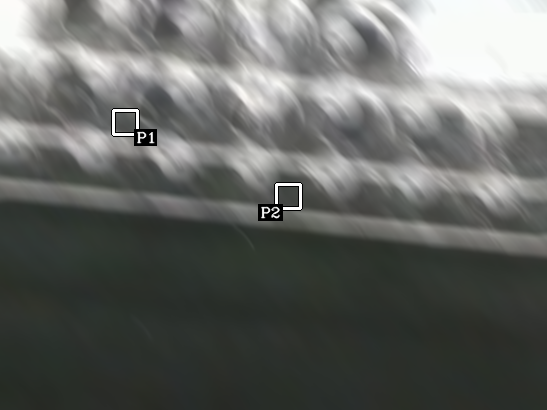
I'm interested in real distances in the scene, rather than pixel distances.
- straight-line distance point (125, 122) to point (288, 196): 2 inches
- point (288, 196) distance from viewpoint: 10 inches
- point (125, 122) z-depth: 9 inches
